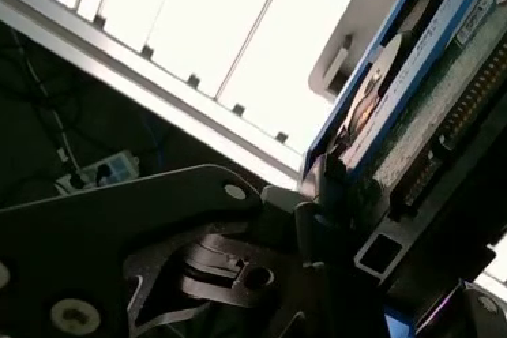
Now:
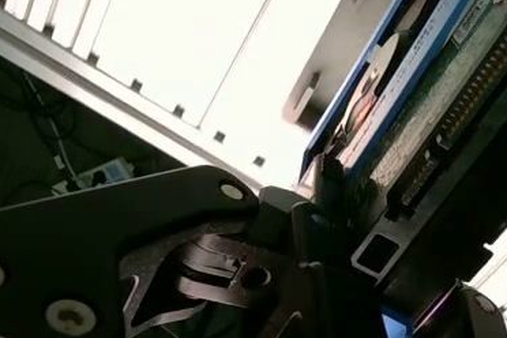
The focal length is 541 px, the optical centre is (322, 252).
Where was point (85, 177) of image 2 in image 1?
[89, 171]
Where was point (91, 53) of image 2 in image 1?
[98, 15]
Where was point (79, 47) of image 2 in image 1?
[85, 7]
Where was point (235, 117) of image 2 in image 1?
[256, 89]
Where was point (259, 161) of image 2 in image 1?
[281, 137]
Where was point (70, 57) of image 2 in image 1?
[74, 20]
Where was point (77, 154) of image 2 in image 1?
[80, 146]
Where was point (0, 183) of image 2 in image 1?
[2, 177]
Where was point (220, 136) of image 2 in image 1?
[239, 110]
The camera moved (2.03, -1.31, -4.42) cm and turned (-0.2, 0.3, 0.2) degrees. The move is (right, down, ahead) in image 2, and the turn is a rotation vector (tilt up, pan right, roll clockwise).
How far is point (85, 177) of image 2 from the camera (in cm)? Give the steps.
In image 1: (89, 171)
Lens distortion: small
Without the rotation = (89, 171) rotated by (0.2, -0.3, -0.2) degrees = (85, 170)
Parallax in y = 170 - 177 = -7 px, too small to triangulate
Depth ≈ 137.6 cm
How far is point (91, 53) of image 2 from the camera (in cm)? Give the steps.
In image 1: (98, 15)
Lens distortion: small
Without the rotation = (98, 15) rotated by (0.2, -0.3, -0.2) degrees = (93, 13)
Parallax in y = 13 - 53 = -40 px
Pixels from centre = 13 - 252 = -239 px
Depth = (focal length · move down - pixels from centre · move ahead) / parallax = (541 · (-1.31) - (-239) · (-4.42)) / (-40) = (-708.71 - 1056.38) / (-40) = -1765.09 / (-40) = 44.1 cm
